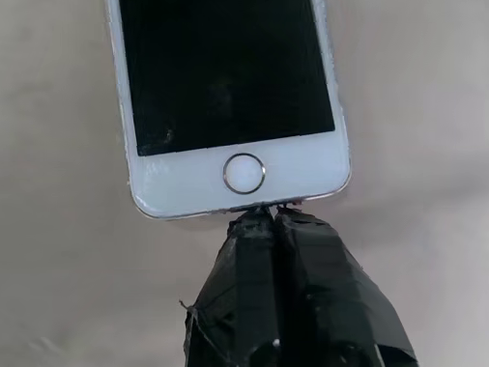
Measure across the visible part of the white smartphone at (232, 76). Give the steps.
True size ≈ 5.4 cm
Endpoints: (118, 92), (333, 63)
Apparent size = √((333 - 118)² + (92 - 63)²) = 217 px
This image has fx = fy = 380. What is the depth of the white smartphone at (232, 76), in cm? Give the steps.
Distance from the camera = focal length · true size / apparent size = 380 · 5.4 / 217 = 9.5 cm
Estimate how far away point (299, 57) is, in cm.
9.2
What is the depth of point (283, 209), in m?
0.09
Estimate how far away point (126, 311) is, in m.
0.11
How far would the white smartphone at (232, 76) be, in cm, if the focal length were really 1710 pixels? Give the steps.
Distance from the camera = focal length · true size / apparent size = 1710 · 5.4 / 217 = 42.6 cm
